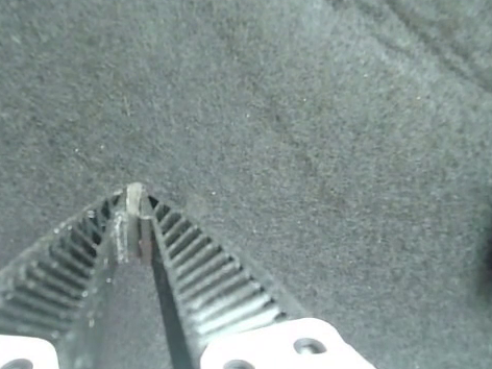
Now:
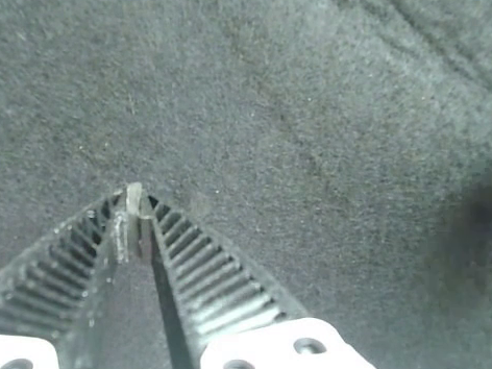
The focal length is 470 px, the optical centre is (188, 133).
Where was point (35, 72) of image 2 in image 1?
[30, 75]
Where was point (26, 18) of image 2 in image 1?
[20, 21]
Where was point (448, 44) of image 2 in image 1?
[444, 43]
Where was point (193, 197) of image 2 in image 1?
[189, 199]
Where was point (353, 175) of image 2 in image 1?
[349, 176]
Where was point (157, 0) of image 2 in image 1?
[152, 2]
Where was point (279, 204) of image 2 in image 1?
[276, 205]
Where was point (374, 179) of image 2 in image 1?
[370, 180]
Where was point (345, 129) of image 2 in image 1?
[341, 130]
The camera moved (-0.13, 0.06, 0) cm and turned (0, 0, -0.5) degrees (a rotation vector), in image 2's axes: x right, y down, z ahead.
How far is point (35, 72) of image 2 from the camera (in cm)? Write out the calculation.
Same point in image 1: (30, 75)
Lens distortion: small
With the camera's turn undone = (30, 75) rotated by (0, 0, 0.5) degrees = (31, 74)
Disparity in x = 31 - 35 = -4 px, too small to triangulate
Depth by eye: about 12.9 cm
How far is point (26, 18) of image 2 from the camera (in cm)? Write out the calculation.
Same point in image 1: (20, 21)
Lens distortion: small
With the camera's turn undone = (20, 21) rotated by (0, 0, 0.5) degrees = (21, 20)
Disparity in x = 21 - 26 = -5 px, too small to triangulate
Depth by eye: about 12.8 cm
